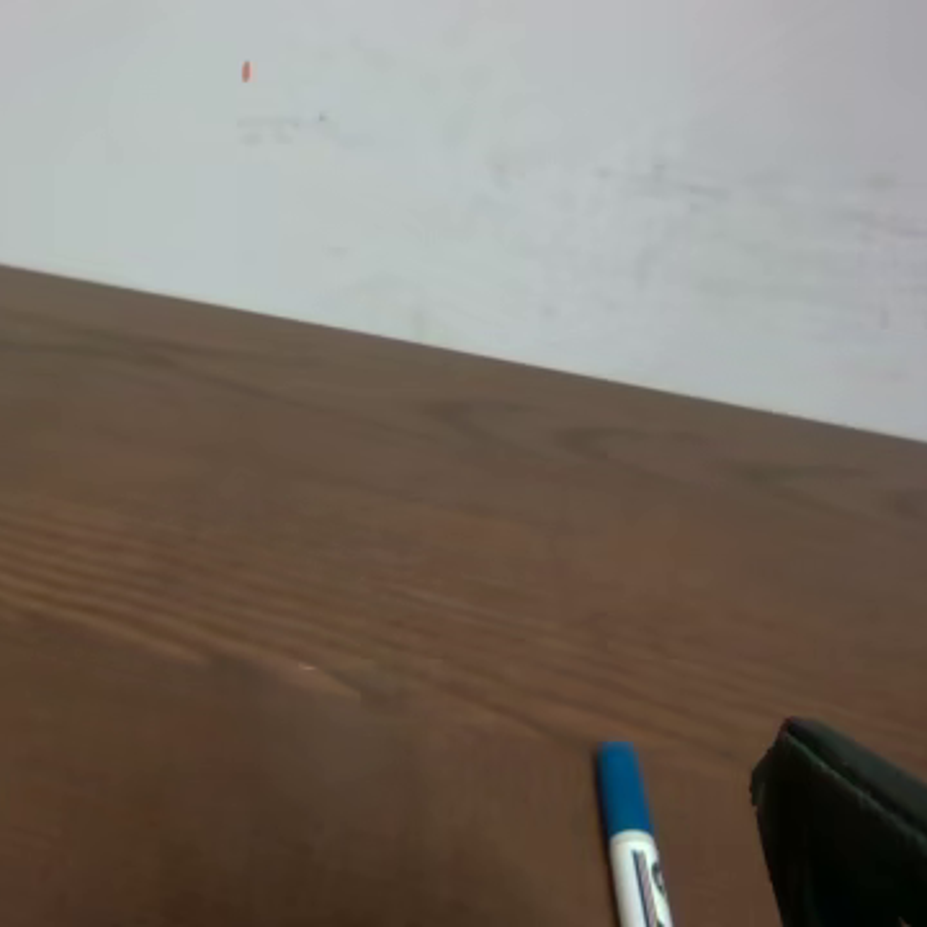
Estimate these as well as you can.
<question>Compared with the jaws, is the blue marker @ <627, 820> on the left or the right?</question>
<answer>right</answer>
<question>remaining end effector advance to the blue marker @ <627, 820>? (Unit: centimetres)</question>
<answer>12.4</answer>
